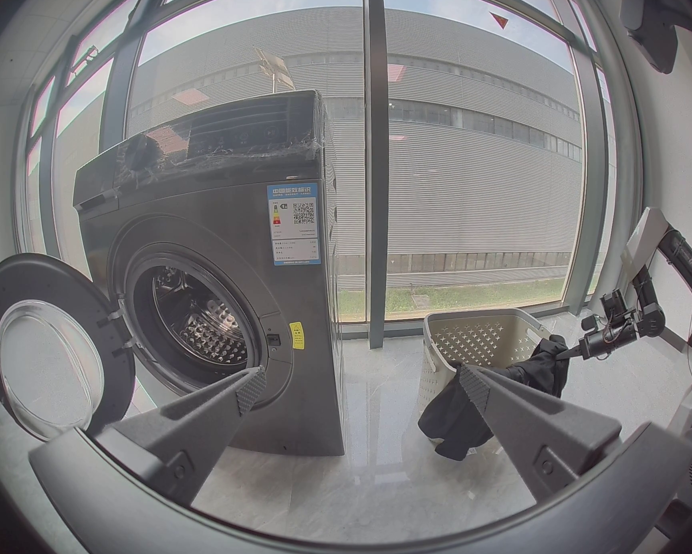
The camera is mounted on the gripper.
which of the spot at (473, 275) and the spot at (220, 233) does the camera see from farther away
(a) the spot at (473, 275)
(b) the spot at (220, 233)
a
Out of the spot at (377, 454) and the spot at (518, 262), which one is the farther away?
(a) the spot at (518, 262)
(b) the spot at (377, 454)
a
Could you estimate how far the spot at (498, 225) is from the camera?
(a) 91 cm
(b) 148 cm
a
Give me the depth of the spot at (531, 140).
(a) 72 cm
(b) 152 cm
(c) 671 cm
(d) 319 cm
a
For this image, is the spot at (265, 247) less than 40 cm away from the camera?
(a) Yes
(b) No
a
How much distance lies between the spot at (473, 275) and the spot at (498, 225), point to point?
(a) 16 cm
(b) 57 cm
(c) 9 cm
(d) 31 cm
d
what's the real distance the spot at (531, 140) to the spot at (220, 233)
(a) 40 cm
(b) 76 cm
(c) 22 cm
(d) 142 cm
d
